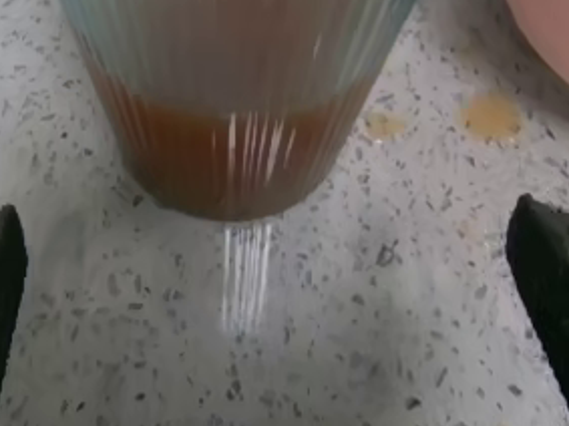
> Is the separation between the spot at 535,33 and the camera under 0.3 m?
yes
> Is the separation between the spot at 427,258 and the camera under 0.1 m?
no
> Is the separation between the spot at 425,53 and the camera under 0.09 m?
no
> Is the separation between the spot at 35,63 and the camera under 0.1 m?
no
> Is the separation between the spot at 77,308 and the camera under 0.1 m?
no
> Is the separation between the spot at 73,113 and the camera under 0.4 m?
yes
